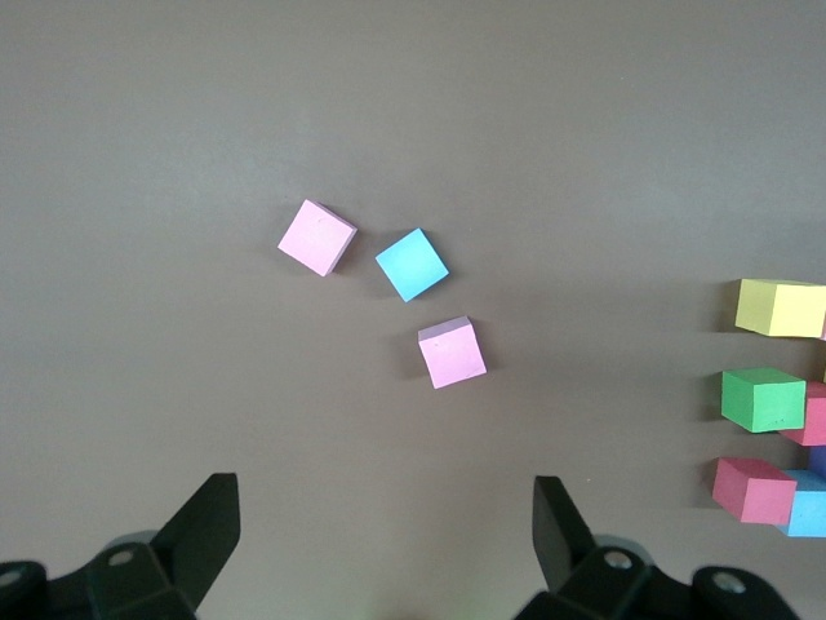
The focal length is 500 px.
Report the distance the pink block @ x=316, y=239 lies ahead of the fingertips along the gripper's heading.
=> Roughly 39.6 centimetres ahead of the tips.
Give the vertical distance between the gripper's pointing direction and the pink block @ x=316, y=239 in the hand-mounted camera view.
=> Approximately 11.1 centimetres up.
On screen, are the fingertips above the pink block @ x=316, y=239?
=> No.
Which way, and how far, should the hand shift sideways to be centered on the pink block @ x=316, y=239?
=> Best guess: 10.0 centimetres left.
